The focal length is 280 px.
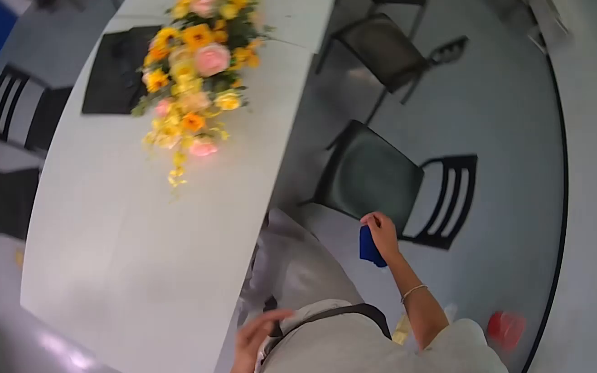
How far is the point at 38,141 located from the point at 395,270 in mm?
1638

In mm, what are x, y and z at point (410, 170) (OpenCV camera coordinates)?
(488, -76, 1148)

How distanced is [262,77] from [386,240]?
537 millimetres

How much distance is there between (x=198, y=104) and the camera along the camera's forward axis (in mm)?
621

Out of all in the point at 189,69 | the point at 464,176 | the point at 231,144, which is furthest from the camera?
the point at 464,176

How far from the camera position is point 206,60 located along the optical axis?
58.3 cm

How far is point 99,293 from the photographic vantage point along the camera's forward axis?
0.694 metres

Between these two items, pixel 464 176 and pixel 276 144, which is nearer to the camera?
pixel 276 144

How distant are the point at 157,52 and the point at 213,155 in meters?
0.337

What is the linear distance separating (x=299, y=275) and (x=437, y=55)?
3.726 feet

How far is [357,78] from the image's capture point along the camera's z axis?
1.763 metres

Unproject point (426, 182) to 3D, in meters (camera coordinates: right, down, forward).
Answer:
(0.544, -0.026, 1.098)

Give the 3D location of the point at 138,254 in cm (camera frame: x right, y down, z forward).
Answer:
(-46.1, 19.4, 69.5)

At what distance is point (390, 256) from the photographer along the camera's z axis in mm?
568

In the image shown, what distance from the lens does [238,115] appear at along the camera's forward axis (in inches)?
29.18

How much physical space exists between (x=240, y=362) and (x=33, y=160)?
1477 mm

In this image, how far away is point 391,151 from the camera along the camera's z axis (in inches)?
45.23

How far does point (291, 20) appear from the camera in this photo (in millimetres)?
792

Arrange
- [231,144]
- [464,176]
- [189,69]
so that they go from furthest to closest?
[464,176], [231,144], [189,69]

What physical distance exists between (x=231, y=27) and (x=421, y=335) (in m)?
0.810

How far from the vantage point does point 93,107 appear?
2.224 feet
